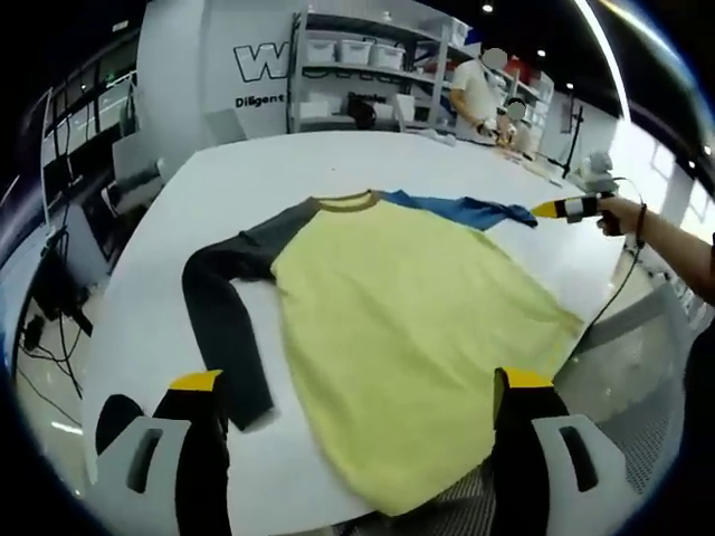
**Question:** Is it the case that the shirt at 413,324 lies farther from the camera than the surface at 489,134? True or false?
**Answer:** False.

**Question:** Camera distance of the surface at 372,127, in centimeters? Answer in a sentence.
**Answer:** The surface at 372,127 appears at a camera distance of 201.4 centimeters.

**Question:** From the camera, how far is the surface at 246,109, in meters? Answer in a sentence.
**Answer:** Relative to the camera, the surface at 246,109 sits at a depth of 1.883 meters.

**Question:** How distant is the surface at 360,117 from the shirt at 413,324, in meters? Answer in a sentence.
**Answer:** In the real scene, the shirt at 413,324 and the surface at 360,117 are separated by 2.278 meters, point to point.

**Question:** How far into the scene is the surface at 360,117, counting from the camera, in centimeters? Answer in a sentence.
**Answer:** The camera is separated from the surface at 360,117 by 194.9 centimeters.

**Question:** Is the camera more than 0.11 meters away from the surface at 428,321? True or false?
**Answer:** True.

